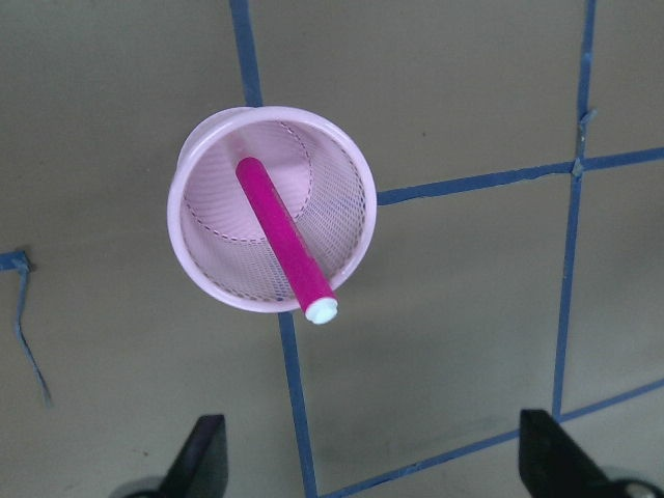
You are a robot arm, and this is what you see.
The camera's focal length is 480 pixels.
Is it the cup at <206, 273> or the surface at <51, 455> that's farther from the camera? The surface at <51, 455>
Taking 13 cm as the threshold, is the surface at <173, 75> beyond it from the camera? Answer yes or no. Yes
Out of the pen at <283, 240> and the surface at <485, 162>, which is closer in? The pen at <283, 240>
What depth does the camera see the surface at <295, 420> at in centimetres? 36.3 cm
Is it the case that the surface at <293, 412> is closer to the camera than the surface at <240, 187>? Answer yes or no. No
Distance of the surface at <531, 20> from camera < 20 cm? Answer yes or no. No
